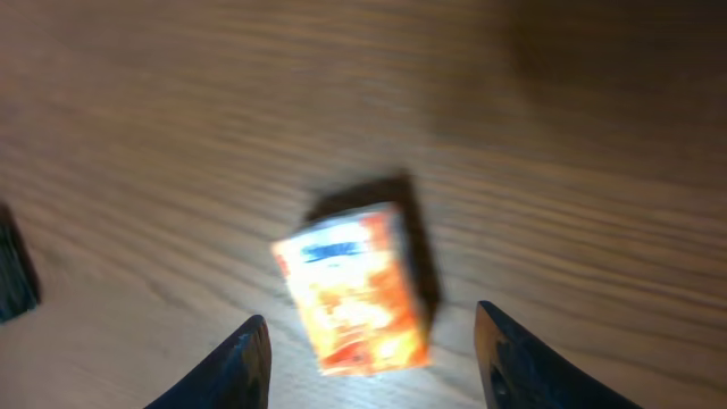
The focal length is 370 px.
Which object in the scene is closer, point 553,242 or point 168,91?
point 553,242

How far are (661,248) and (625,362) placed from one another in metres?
0.056

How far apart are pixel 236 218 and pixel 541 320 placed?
6.29 inches

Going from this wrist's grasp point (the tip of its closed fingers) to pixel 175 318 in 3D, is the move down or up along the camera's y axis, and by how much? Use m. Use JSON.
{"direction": "down", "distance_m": 0.036}

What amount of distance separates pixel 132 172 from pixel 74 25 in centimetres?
8.2

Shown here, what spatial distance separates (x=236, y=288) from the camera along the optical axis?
20.8cm

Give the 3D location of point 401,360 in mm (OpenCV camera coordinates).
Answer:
(18, 69, 161)

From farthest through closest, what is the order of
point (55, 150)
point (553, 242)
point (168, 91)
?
1. point (55, 150)
2. point (168, 91)
3. point (553, 242)

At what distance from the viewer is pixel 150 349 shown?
237mm

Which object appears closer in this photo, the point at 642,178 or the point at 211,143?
the point at 642,178

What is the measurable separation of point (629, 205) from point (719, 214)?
3.1cm

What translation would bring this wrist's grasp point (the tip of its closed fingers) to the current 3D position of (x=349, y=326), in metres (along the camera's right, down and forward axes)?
(-0.005, 0.019, 0.067)

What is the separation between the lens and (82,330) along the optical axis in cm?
24.8

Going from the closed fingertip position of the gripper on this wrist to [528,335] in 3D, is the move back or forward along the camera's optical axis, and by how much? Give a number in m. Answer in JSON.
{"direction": "back", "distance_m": 0.021}

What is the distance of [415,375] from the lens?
7.60 inches

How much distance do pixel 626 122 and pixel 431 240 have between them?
0.092 metres

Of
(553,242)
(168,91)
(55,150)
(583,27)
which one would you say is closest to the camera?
(583,27)

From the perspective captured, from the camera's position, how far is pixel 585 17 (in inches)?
5.49

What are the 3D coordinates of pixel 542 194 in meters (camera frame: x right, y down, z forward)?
(0.078, -0.004, 0.158)

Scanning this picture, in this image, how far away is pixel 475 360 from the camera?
183mm

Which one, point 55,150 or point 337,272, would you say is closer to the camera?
point 337,272

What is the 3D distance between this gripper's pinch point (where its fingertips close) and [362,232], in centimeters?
6.0

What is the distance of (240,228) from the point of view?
0.199 m

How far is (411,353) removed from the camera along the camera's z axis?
6.32 inches

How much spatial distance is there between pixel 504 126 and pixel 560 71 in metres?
0.029

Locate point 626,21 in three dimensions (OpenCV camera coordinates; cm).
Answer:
(10.0, -6.8, 13.7)

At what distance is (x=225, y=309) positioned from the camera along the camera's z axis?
214 millimetres
